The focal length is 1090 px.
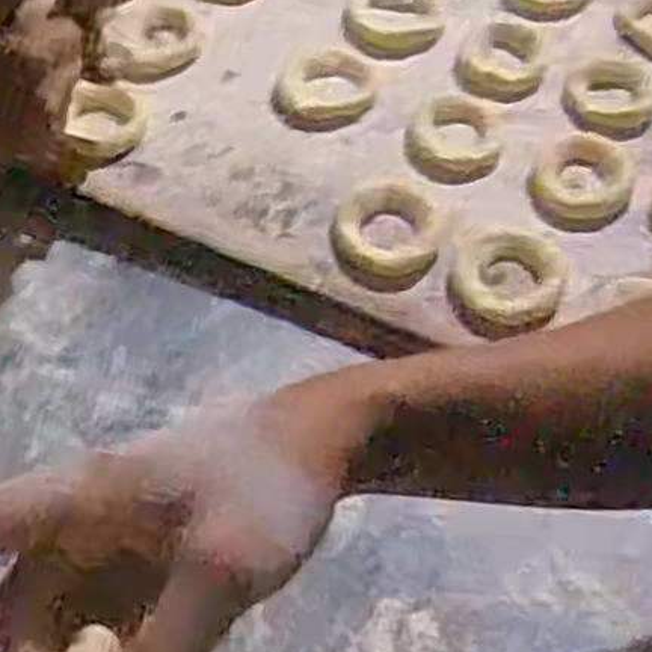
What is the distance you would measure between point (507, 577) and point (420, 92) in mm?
322

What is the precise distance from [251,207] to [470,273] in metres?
0.144

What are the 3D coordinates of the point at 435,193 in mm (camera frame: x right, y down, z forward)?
(69, -84, 678)

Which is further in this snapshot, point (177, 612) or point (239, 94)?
point (239, 94)

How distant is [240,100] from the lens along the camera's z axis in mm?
721

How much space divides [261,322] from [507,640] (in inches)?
8.49

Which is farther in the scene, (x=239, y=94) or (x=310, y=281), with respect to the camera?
(x=239, y=94)

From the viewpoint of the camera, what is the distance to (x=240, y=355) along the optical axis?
2.081 feet

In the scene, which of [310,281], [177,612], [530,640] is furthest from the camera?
[310,281]

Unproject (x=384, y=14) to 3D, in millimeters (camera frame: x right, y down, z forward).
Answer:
(43, -227, 770)

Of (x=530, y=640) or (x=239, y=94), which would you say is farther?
(x=239, y=94)

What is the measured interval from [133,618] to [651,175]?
18.16 inches

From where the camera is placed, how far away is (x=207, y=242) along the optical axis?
67.2 cm

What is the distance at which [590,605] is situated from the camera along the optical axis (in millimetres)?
553

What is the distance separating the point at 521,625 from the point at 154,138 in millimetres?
374

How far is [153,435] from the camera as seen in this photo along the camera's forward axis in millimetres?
619

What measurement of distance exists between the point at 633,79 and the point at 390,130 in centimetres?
17.3

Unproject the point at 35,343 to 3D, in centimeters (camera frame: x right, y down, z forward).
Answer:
(-17.1, 0.8, 65.5)

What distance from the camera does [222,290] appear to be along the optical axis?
65.8 centimetres

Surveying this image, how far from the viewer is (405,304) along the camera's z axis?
2.086 ft

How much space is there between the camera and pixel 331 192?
67.9 centimetres

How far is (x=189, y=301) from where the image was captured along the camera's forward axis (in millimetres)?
657

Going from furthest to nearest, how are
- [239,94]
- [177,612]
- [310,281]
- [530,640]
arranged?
[239,94] > [310,281] > [530,640] > [177,612]
